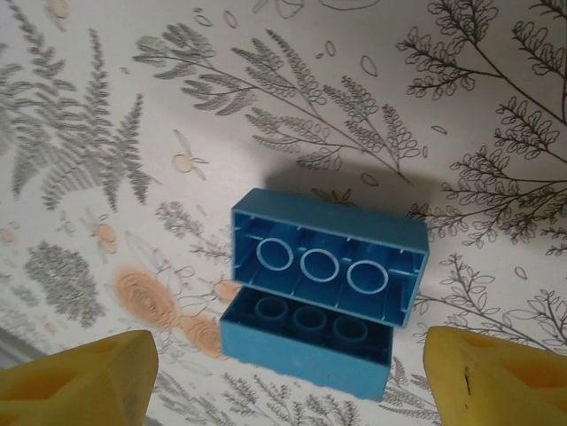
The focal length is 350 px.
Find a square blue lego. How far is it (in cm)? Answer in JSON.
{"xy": [339, 257], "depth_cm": 11.4}
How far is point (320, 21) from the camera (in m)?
0.10
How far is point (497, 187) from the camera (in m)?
0.11
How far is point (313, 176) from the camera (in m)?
0.13
